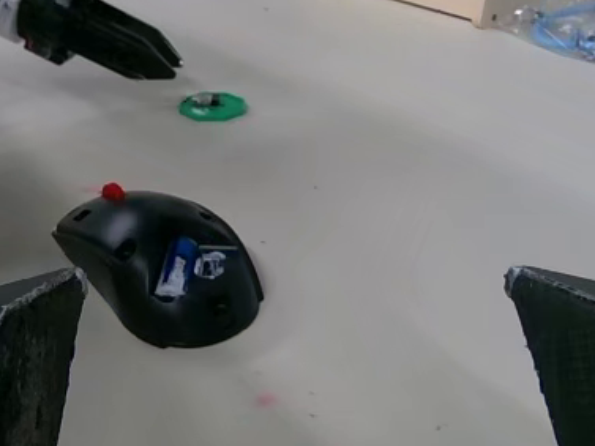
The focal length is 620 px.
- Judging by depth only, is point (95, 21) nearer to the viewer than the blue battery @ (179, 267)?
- No.
